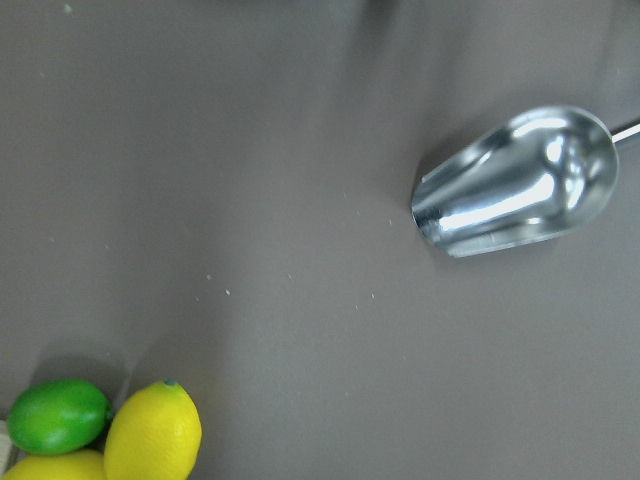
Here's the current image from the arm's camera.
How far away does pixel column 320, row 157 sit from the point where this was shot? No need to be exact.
The depth of pixel column 320, row 157 is 365 millimetres.
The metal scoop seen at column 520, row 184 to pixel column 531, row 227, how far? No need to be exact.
The real-world distance between the metal scoop seen at column 520, row 184 and pixel column 531, row 227 is approximately 35 millimetres.
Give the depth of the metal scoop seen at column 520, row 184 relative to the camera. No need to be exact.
From the viewpoint of this photo, the metal scoop seen at column 520, row 184 is 351 millimetres away.
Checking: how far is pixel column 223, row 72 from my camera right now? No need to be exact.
The distance between the lens and pixel column 223, row 72 is 353 millimetres.
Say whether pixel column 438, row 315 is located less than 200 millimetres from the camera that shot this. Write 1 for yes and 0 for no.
0
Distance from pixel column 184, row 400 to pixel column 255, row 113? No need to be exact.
Pixel column 184, row 400 lies at a distance from pixel column 255, row 113 of about 224 millimetres.
